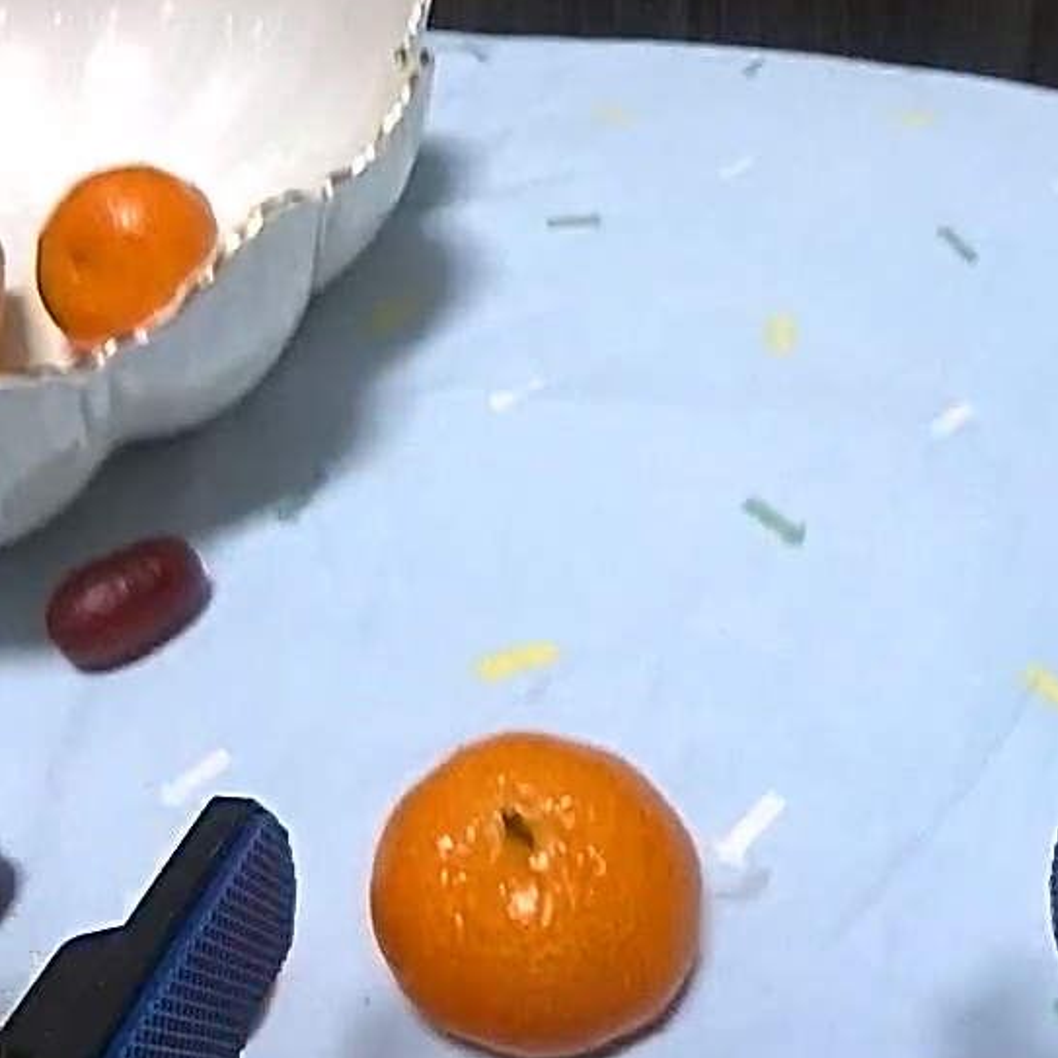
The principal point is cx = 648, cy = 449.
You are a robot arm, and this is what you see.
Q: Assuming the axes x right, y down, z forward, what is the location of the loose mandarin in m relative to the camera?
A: (-0.017, 0.051, 0.146)
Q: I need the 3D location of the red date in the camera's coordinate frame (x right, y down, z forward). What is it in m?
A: (-0.101, 0.022, 0.208)
